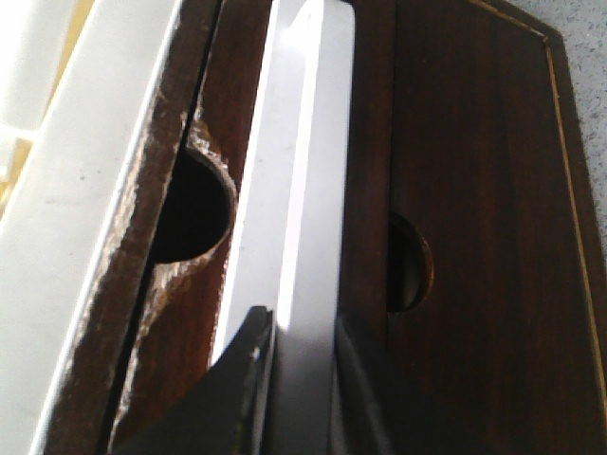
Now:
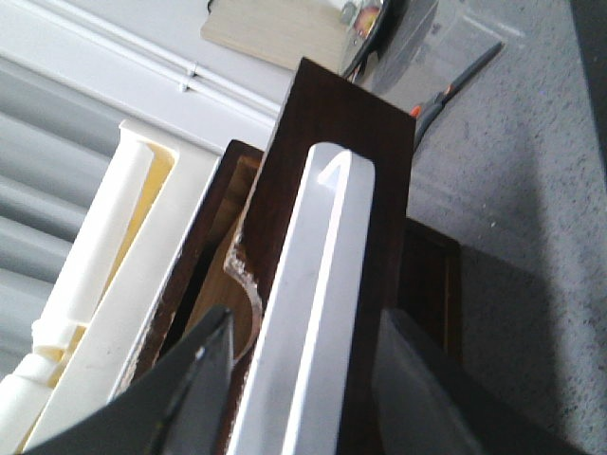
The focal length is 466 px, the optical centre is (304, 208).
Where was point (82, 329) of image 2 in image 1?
[27, 144]
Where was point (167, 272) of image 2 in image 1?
[160, 55]
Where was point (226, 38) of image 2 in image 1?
out of view
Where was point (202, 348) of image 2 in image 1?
on the gripper
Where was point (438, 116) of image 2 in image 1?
out of view
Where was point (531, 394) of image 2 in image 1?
out of view
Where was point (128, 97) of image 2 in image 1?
out of view
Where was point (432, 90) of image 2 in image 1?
out of view
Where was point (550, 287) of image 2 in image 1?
out of view
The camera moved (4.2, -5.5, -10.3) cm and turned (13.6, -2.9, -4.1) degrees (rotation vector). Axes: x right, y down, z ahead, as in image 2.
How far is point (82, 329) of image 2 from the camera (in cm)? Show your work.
Match in image 1: (27, 144)
Lens distortion: small
Corrected for the turn = (27, 144) rotated by (-13.6, 2.9, 4.1) degrees = (61, 237)
Disparity in y = 237 − 329 = -92 px
Pixels from centre = 237 − 208 = 29 px
Depth = (focal length × move down − pixels from centre × move ahead) / disparity = (466 × (-5.5) − 29 × (-10.3)) / (-92) = (-2563 − (-298.7)) / (-92) = -2264.3 / (-92) = 24.6 cm
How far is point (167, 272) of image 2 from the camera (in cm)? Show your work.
Match in image 1: (160, 55)
Lens distortion: small
Corrected for the turn = (160, 55) rotated by (-13.6, 2.9, 4.1) degrees = (199, 164)
Disparity in y = 164 − 272 = -108 px
Pixels from centre = 164 − 208 = -44 px
Depth = (focal length × move down − pixels from centre × move ahead) / disparity = (466 × (-5.5) − (-44) × (-10.3)) / (-108) = (-2563 − 453.2) / (-108) = -3016.2 / (-108) = 27.9 cm
